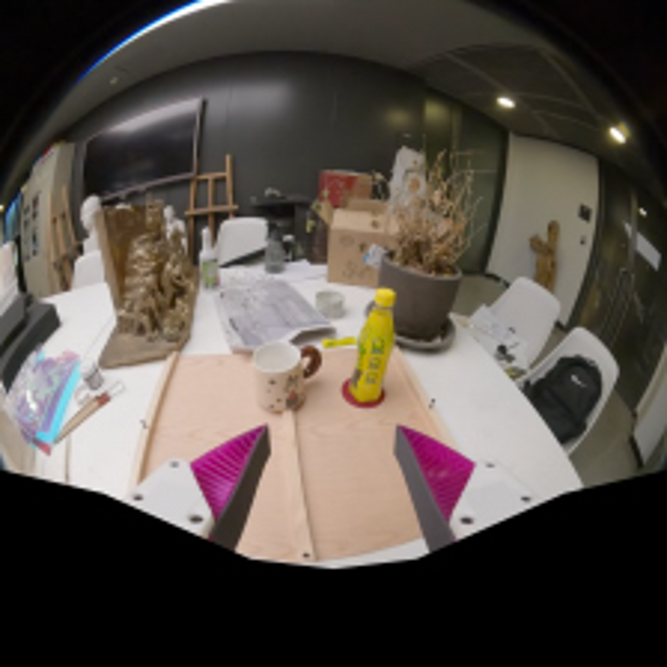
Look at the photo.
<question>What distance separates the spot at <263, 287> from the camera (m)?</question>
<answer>0.884</answer>
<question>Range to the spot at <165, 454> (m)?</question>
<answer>0.346</answer>
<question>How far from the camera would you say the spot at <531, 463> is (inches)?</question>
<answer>14.4</answer>
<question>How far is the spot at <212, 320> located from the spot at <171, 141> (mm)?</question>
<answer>2221</answer>
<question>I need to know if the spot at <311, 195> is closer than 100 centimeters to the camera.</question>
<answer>no</answer>
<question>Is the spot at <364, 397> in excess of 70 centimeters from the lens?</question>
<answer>no</answer>
